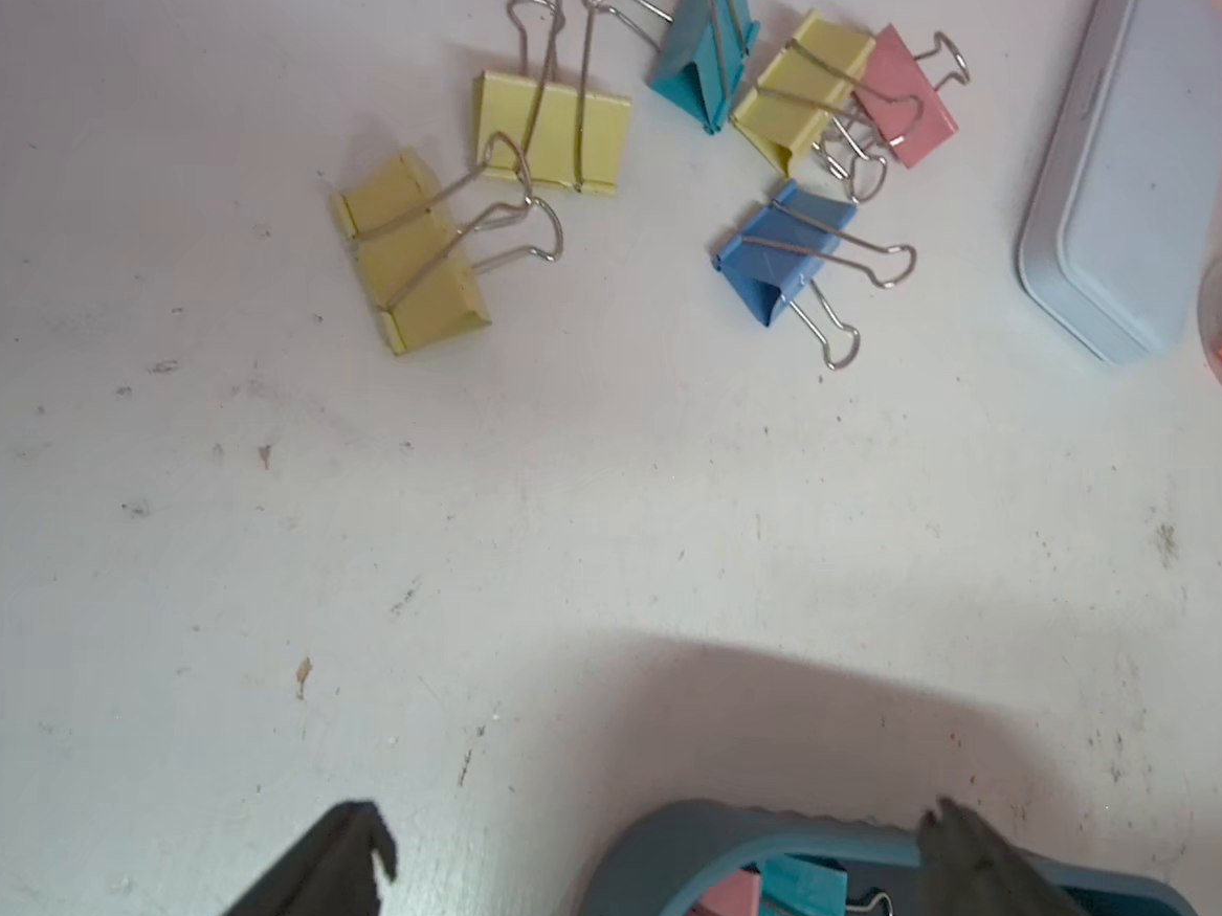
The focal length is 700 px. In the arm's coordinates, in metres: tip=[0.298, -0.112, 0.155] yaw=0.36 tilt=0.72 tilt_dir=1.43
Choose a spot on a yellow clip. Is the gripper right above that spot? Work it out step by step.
Yellow clip: pixel (805, 86)
Spot straight below the gripper: (467, 682)
Offset right in the image ≈ 0.116 m
Offset up in the image ≈ 0.207 m
Image right, in the arm's axes = (cos(yaw), sin(yaw)) = (cos(0.36), sin(0.36)) = (0.936, 0.352)
Image up, in the arm's axes = (-sin(yaw), cos(yaw)) = (-0.352, 0.936)
Move = offset right × image right + offset up × image up = 0.116 × (0.936, 0.352) + 0.207 × (-0.352, 0.936) = (0.036, 0.235) m
Target = tip + move = (0.298, -0.112) + (0.036, 0.235) = (0.334, 0.123) m
Distance to move = √(0.036² + 0.235²) = 0.238 m
Lined up (within 0.02 m)? 0.238 ≥ 0.02, so no
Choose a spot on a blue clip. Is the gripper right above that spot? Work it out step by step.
Blue clip: pixel (687, 77)
Spot straight below the gripper: (467, 682)
Offset right in the image ≈ 0.072 m
Offset up in the image ≈ 0.207 m
Image right, in the arm's axes = (cos(yaw), sin(yaw)) = (cos(0.36), sin(0.36)) = (0.936, 0.352)
Image up, in the arm's axes = (-sin(yaw), cos(yaw)) = (-0.352, 0.936)
Move = offset right × image right + offset up × image up = 0.072 × (0.936, 0.352) + 0.207 × (-0.352, 0.936) = (-0.005, 0.219) m
Target = tip + move = (0.298, -0.112) + (-0.005, 0.219) = (0.293, 0.107) m
Distance to move = √((-0.005)² + 0.219²) = 0.219 m
Lined up (within 0.02 m)? 0.219 ≥ 0.02, so no
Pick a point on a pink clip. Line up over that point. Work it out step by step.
Pink clip: pixel (896, 77)
Spot straight below the gripper: (467, 682)
Offset right in the image ≈ 0.165 m
Offset up in the image ≈ 0.225 m
Image right, in the arm's axes = (cos(yaw), sin(yaw)) = (cos(0.36), sin(0.36)) = (0.936, 0.352)
Image up, in the arm's axes = (-sin(yaw), cos(yaw)) = (-0.352, 0.936)
Move = offset right × image right + offset up × image up = 0.165 × (0.936, 0.352) + 0.225 × (-0.352, 0.936) = (0.075, 0.269) m
Target = tip + move = (0.298, -0.112) + (0.075, 0.269) = (0.373, 0.157) m
Distance to move = √(0.075² + 0.269²) = 0.279 m
Already lined up (within 0.02 m)? 0.279 ≥ 0.02, so no
